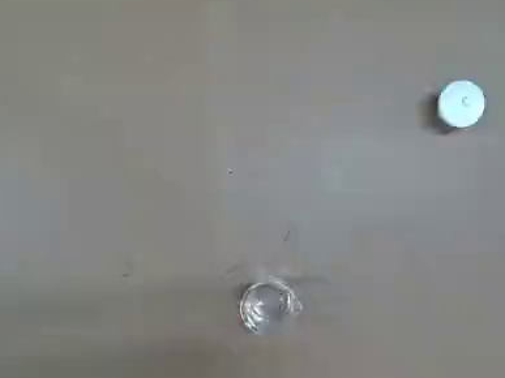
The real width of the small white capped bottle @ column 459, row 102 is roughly 54mm.
